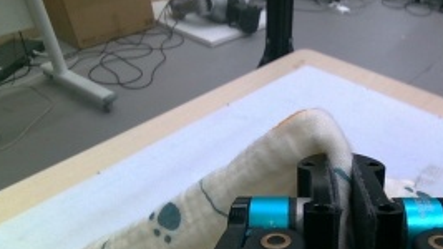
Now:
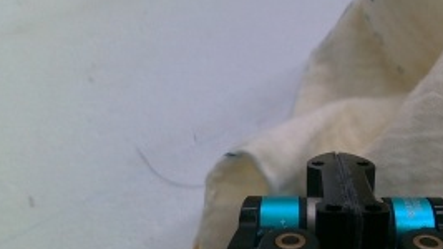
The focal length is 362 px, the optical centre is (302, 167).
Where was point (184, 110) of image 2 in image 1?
out of view
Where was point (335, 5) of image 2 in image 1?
hidden
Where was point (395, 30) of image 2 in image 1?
hidden
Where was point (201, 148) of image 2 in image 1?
out of view
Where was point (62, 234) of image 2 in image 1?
out of view
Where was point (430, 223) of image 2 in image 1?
on the gripper
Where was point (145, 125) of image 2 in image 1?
out of view
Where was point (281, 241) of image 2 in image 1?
on the gripper
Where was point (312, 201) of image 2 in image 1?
on the gripper
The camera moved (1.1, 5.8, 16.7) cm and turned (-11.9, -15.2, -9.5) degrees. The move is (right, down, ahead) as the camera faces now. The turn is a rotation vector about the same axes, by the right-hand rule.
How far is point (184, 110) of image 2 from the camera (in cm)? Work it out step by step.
In image 1: out of view, so can't triangulate
Depth by eye: about 16.5 cm
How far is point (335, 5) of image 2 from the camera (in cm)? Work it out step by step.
In image 1: hidden, so can't triangulate
Depth by eye: about 21.7 cm
